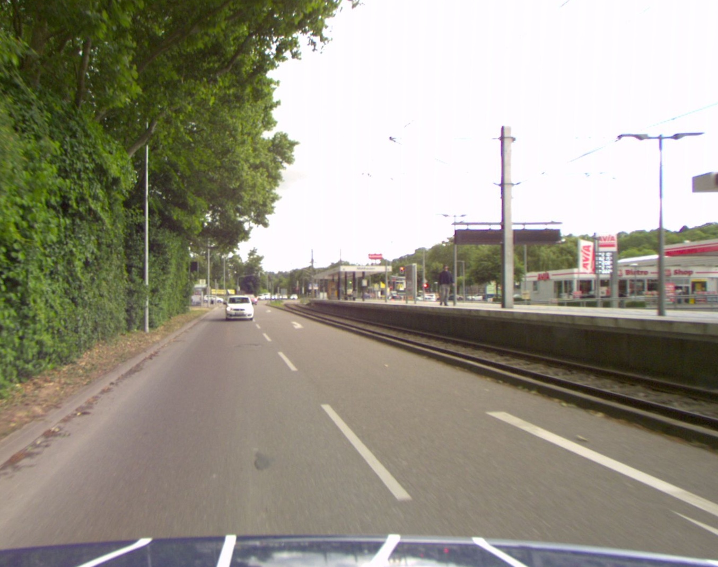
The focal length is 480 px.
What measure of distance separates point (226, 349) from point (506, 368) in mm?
7319

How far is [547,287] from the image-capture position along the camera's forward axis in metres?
75.2

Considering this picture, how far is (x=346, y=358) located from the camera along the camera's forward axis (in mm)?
12303

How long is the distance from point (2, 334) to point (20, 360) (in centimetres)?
85

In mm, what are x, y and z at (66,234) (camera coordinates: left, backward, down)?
(5098, -7434, -879)

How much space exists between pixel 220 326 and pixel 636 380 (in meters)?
16.8

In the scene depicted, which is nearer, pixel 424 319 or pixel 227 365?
pixel 227 365

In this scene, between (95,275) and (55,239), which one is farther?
(95,275)

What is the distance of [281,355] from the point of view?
12586 mm

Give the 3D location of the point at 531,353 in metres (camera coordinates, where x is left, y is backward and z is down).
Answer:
(-4.42, -15.12, 1.97)

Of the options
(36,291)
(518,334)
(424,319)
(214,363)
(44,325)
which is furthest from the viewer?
(424,319)

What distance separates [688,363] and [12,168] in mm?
11542

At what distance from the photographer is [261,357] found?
12.3 m

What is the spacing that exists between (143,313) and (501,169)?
13.9 meters

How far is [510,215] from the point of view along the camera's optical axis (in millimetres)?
19436

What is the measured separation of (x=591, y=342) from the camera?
510 inches

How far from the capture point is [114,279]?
502 inches

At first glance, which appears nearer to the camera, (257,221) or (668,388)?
(668,388)

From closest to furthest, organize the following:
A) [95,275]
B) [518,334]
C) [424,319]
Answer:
[95,275] → [518,334] → [424,319]

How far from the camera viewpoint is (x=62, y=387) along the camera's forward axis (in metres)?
6.80

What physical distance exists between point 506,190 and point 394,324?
9801mm

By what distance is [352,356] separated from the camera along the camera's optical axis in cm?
1254

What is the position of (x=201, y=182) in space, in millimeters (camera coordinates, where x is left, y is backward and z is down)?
(6486, -18756, -4124)
